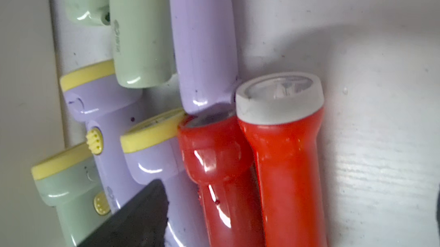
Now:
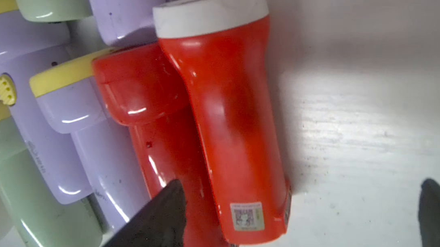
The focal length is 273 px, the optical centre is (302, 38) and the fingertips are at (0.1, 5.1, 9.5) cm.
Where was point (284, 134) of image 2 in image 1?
[327, 197]
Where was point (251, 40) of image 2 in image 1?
[310, 127]
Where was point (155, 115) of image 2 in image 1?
[226, 177]
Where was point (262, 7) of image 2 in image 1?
[320, 99]
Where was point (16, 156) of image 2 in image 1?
[82, 196]
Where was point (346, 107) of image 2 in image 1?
[382, 179]
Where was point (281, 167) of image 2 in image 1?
[324, 229]
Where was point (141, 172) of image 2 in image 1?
[205, 224]
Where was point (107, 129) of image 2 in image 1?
[178, 181]
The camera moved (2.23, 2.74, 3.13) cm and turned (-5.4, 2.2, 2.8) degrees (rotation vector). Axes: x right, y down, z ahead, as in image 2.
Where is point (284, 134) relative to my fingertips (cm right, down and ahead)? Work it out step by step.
Match in image 1: (327, 197)
Lens distortion: small
Corrected for the turn = (327, 197) rotated by (5.4, -2.2, -2.8) degrees = (322, 163)
Parallax in x = 322 − 284 = 38 px
Pixels from centre = 322 − 302 = 20 px
Depth = (focal length × move right − pixels from centre × move ahead) ÷ parallax = (273 × 2.23 − 20 × 3.13) ÷ 38 = (608.79 − 62.6) ÷ 38 = 546.19 ÷ 38 = 14.4 cm
Right of the camera ≈ -0.9 cm
Down from the camera ≈ 4.7 cm
Offset = (right, down, depth) − fingertips = (-0.9, 4.7, 14.4) − (0.1, 5.1, 9.5) = (-1.0, -0.4, 4.9) cm
Between the fingers? no
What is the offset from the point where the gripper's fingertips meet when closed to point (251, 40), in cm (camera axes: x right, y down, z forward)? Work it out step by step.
Match in image 1: (310, 127)
Lens distortion: small, but non-square pixels can throw off triangulation
Depth ≈ 11.4 cm
Right of the camera = (x − centre x) × depth ÷ focal length = (251 − 302) × 11.4 ÷ 273 = -2.1 cm
Down from the camera = (y − centre y) × depth ÷ focal length = (40 − 38) × 11.4 ÷ 273 = 0.1 cm
Offset = (right, down, depth) − fingertips = (-2.1, 0.1, 11.4) − (0.1, 5.1, 9.5) = (-2.2, -5.0, 1.9) cm
Between the fingers? no
